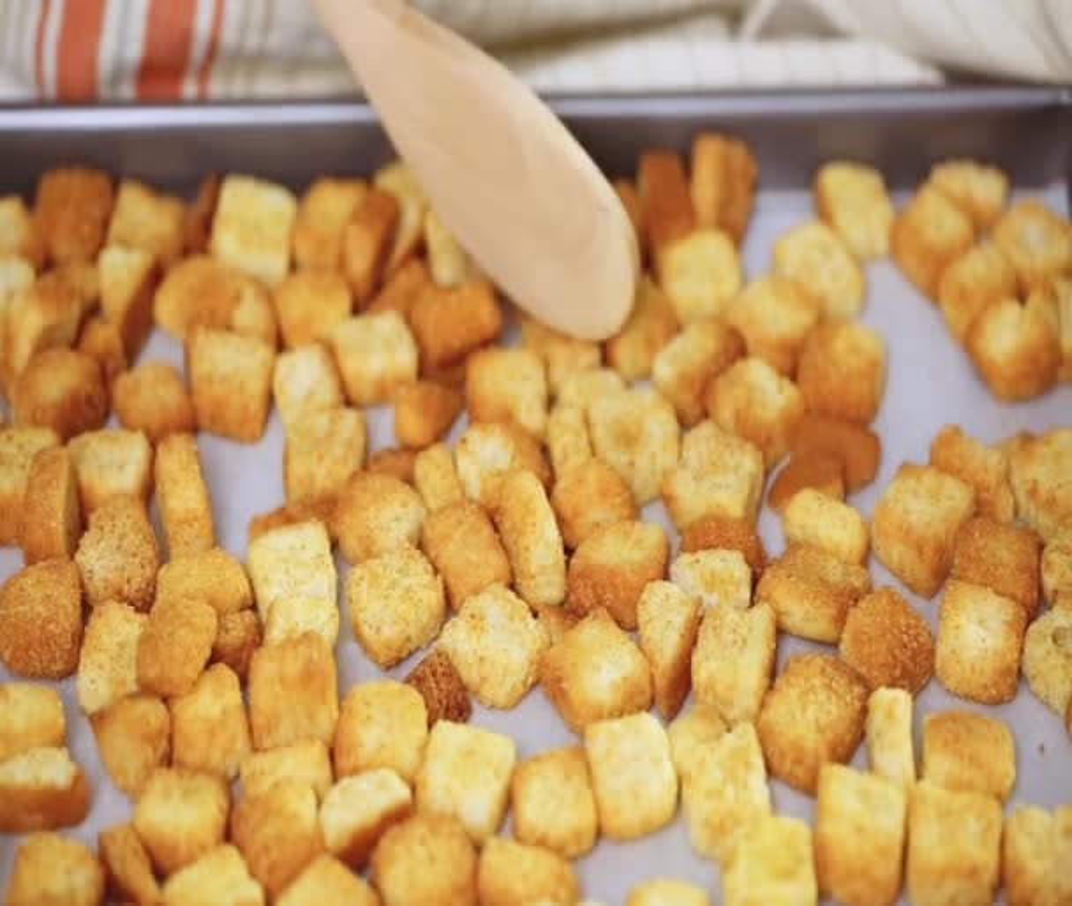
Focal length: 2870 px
I'm curious how wide the toasted bread cube @ x=811, y=718 is. (Unit: centimeters)

1.7 centimeters

Depth estimate for the toasted bread cube @ x=811, y=718, please. (Unit: centimeters)

45.1 centimeters

